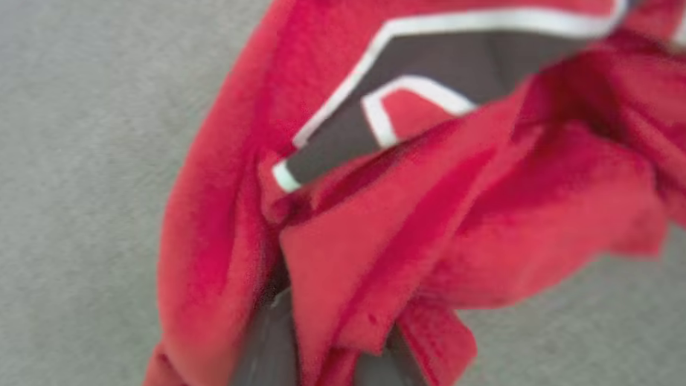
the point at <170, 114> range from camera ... 7 in.
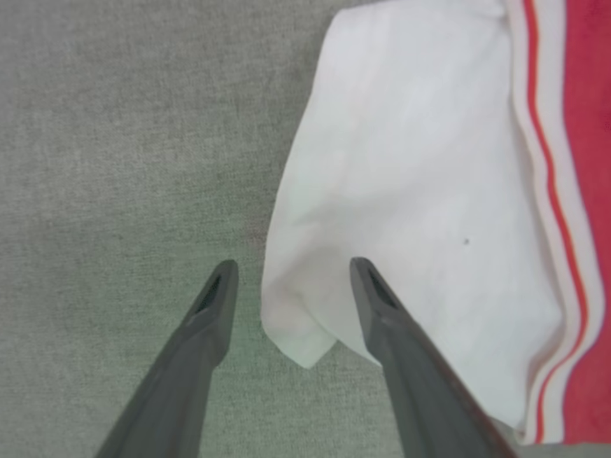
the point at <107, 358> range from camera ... 5 in.
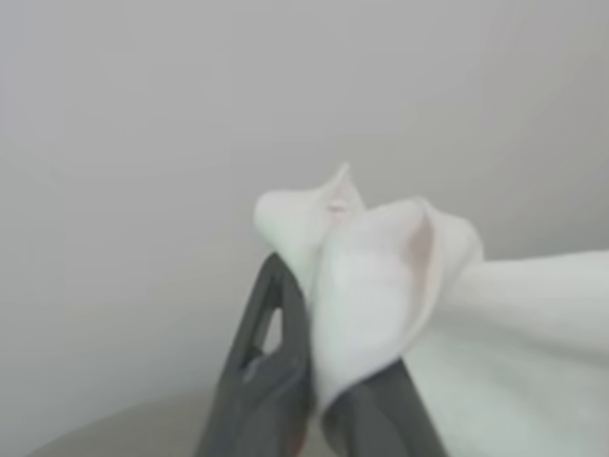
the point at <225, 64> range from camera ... 19 in.
